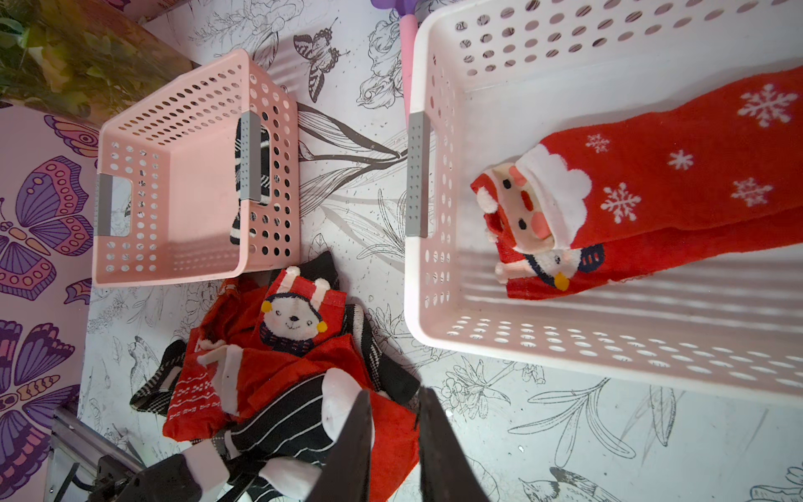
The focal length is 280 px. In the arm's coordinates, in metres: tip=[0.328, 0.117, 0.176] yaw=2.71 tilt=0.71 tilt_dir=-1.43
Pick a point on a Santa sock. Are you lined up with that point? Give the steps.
Santa sock: pixel (701, 166)
Spot straight below the gripper: (453, 352)
Offset right in the picture ≈ 0.139 m
Offset up in the picture ≈ 0.104 m
Picture right, in the arm's axes = (cos(yaw), sin(yaw)) = (cos(2.71), sin(2.71)) = (-0.908, 0.418)
Picture up, in the arm's axes = (-sin(yaw), cos(yaw)) = (-0.418, -0.908)
Move = offset right × picture right + offset up × picture up = 0.139 × (-0.908, 0.418) + 0.104 × (-0.418, -0.908) = (-0.170, -0.036) m
Target = tip + move = (0.328, 0.117) + (-0.170, -0.036) = (0.158, 0.081) m
Length of the move = √((-0.170)² + (-0.036)²) = 0.174 m
Lined up (within 0.02 m)? 0.174 ≥ 0.02, so no
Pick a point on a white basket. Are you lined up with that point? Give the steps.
White basket: pixel (701, 326)
Spot straight below the gripper: (453, 352)
Offset right in the picture ≈ 0.143 m
Offset up in the picture ≈ 0.012 m
Picture right, in the arm's axes = (cos(yaw), sin(yaw)) = (cos(2.71), sin(2.71)) = (-0.908, 0.418)
Picture up, in the arm's axes = (-sin(yaw), cos(yaw)) = (-0.418, -0.908)
Move = offset right × picture right + offset up × picture up = 0.143 × (-0.908, 0.418) + 0.012 × (-0.418, -0.908) = (-0.135, 0.049) m
Target = tip + move = (0.328, 0.117) + (-0.135, 0.049) = (0.193, 0.166) m
Length of the move = √((-0.135)² + 0.049²) = 0.144 m
Lined up (within 0.02 m)? 0.144 ≥ 0.02, so no
